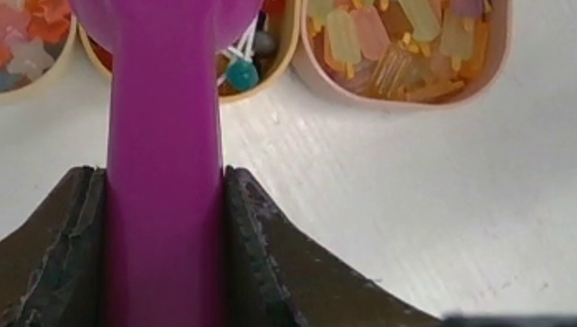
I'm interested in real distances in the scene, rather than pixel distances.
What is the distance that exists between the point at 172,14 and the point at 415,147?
0.829 feet

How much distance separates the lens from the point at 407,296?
0.390 m

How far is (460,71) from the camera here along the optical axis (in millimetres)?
371

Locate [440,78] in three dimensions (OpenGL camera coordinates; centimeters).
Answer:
(7.4, 4.3, -36.8)

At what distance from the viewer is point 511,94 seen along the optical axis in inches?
15.84

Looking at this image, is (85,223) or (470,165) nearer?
(85,223)

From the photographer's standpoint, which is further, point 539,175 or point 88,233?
point 539,175

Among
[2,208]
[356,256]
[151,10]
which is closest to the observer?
[151,10]

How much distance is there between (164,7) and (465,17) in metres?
0.241

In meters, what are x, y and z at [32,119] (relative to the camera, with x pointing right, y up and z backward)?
(-0.129, 0.022, -0.348)

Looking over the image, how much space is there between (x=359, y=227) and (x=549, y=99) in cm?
12.5

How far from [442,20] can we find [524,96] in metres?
0.068

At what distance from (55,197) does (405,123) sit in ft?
0.957

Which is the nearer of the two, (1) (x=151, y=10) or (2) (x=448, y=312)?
(1) (x=151, y=10)

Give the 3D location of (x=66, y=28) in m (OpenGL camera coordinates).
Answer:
(-0.104, 0.063, -0.324)

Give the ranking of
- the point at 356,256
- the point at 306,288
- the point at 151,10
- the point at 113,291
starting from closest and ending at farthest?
the point at 306,288, the point at 113,291, the point at 151,10, the point at 356,256

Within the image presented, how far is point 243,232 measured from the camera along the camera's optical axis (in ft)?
0.353

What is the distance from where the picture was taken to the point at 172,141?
134mm

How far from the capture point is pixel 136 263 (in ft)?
0.392

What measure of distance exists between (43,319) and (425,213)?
1.091ft

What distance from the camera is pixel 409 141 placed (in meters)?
0.390

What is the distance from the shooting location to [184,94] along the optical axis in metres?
0.142

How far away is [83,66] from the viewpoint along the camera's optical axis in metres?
0.353
